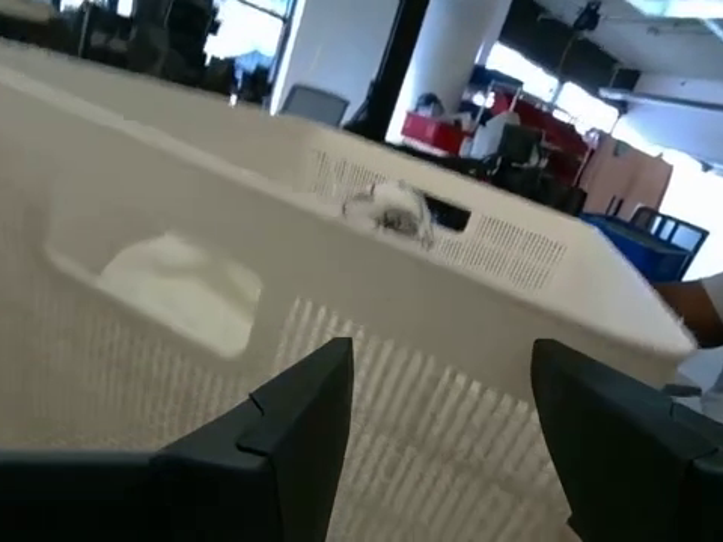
- the spot at pixel <640, 487> range from camera: 6.1cm
- Euclidean distance the spot at pixel <458, 279> to the spot at pixel <255, 399>: 5.9cm
- distance from camera to the spot at pixel <246, 410>: 7.2cm
